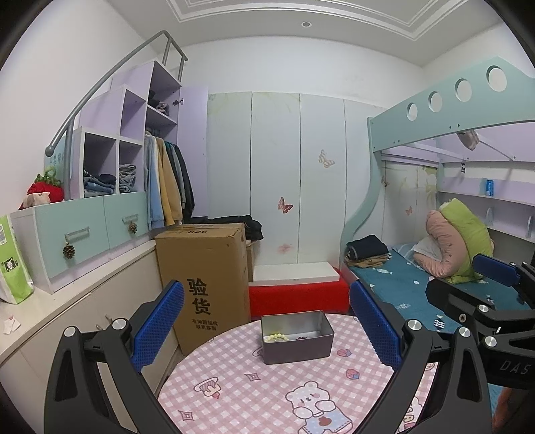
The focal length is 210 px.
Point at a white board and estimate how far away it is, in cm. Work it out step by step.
Location: (276, 112)
Endpoints: (250, 178), (299, 179)
Apparent size = sqrt((299 - 250)**2 + (179 - 178)**2) = 49 px
Physical size ~ 39.6 cm
Depth = focal length * physical size / apparent size = 210 * 39.6 / 49 = 169.7 cm
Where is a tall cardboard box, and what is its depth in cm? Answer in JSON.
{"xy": [203, 256], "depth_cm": 97.0}
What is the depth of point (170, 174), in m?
1.179
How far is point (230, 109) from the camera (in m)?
1.529
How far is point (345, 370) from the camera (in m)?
0.319
